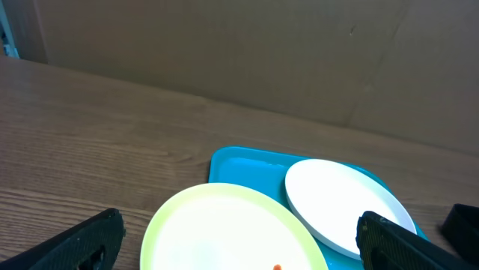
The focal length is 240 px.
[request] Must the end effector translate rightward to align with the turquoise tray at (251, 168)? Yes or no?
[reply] Yes.
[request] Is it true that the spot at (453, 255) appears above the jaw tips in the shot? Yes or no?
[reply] No.
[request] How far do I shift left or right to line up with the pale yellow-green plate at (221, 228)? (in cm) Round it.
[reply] Estimate: 2 cm to the left.
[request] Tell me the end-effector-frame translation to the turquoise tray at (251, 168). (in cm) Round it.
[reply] You'd move 2 cm to the right, 15 cm down and 26 cm forward.
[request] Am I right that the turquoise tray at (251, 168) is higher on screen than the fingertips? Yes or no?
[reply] Yes.
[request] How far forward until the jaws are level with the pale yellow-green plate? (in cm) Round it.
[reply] 13 cm or so.
